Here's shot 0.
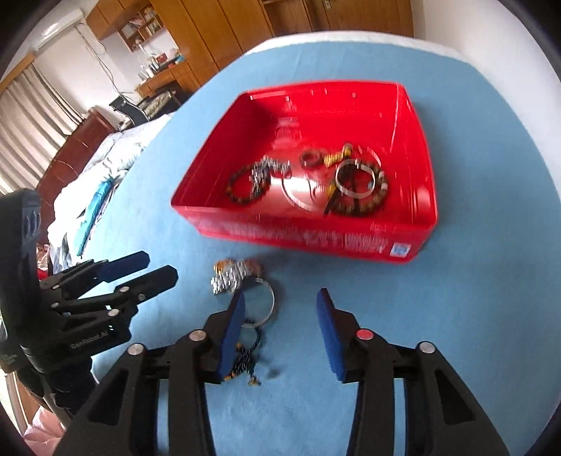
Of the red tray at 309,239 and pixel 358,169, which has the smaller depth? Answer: The red tray at 309,239, it seems.
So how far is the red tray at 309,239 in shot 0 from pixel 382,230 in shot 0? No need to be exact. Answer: roughly 7 centimetres
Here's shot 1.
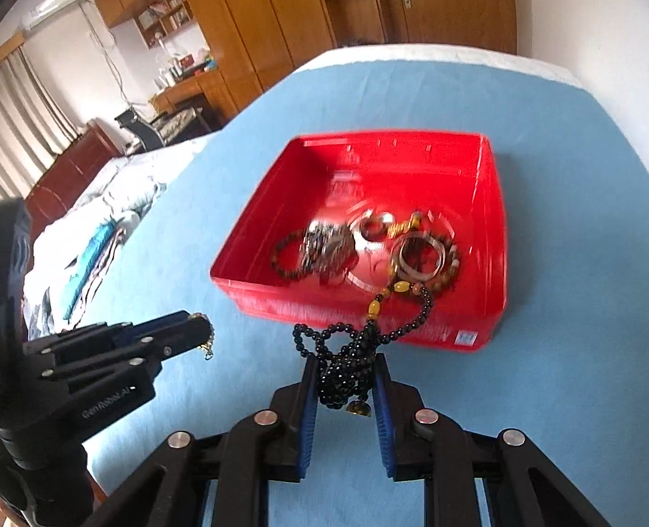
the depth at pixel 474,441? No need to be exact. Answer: Depth: 6 centimetres.
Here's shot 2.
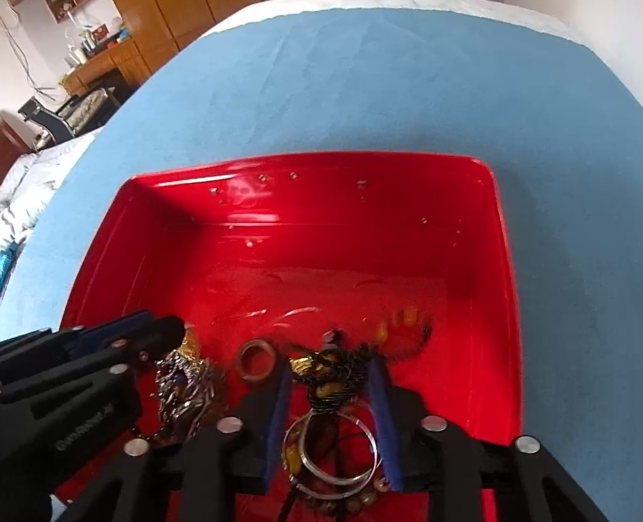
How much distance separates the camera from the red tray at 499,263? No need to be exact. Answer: Looks like 12 centimetres.
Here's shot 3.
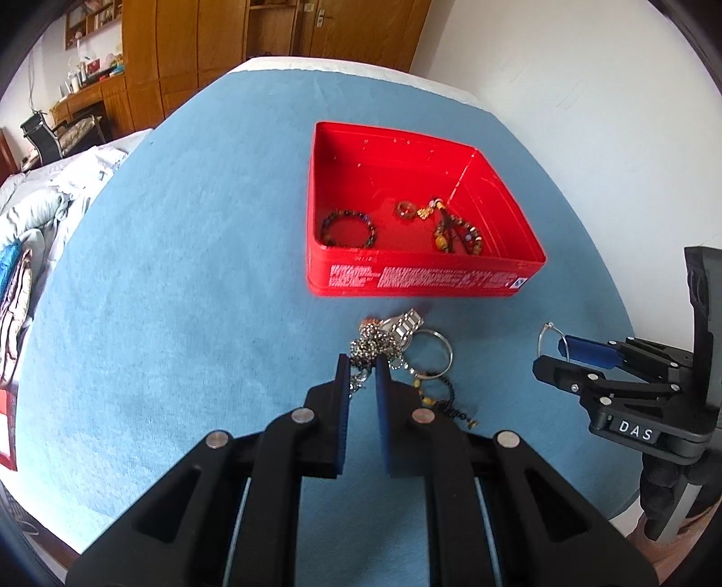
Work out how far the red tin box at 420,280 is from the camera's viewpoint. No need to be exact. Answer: I'd say 25 centimetres.
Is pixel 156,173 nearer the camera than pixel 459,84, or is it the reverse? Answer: The closer one is pixel 156,173.
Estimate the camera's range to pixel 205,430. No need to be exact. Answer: It's about 17 centimetres away.
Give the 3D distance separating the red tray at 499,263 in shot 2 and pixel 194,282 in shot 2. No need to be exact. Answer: It's about 20 centimetres.
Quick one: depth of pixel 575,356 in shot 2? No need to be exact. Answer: About 14 centimetres.
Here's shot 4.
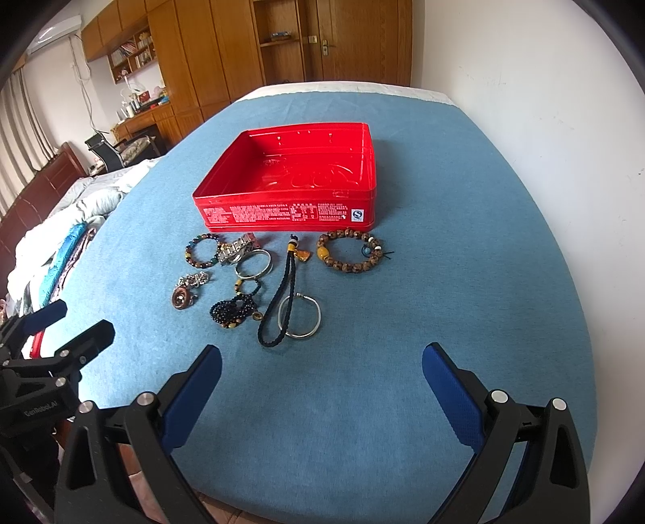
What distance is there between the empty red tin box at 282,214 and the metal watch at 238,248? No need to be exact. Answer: About 7 centimetres, straight-line.
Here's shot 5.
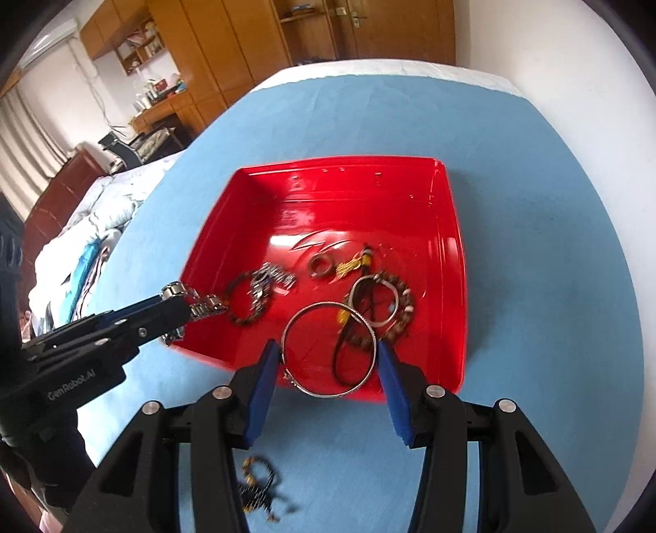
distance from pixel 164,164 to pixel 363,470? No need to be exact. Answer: Close to 157 centimetres.
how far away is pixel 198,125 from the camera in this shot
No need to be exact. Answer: Depth: 202 centimetres.
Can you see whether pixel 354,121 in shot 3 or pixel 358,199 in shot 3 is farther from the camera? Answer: Pixel 354,121 in shot 3 is deeper.
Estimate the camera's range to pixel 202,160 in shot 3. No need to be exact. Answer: Close to 33 centimetres.
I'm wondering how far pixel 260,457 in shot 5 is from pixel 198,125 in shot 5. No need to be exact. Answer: About 286 centimetres apart.
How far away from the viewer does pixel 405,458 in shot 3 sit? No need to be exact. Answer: 6 centimetres or so.
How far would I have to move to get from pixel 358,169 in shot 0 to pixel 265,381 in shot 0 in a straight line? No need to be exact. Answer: Looks like 24 centimetres.
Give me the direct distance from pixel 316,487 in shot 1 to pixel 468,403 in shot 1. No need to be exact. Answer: About 14 centimetres, straight-line.
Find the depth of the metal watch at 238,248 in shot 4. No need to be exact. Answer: 29 centimetres or so.
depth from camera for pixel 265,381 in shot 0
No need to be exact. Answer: It's 16 centimetres away.
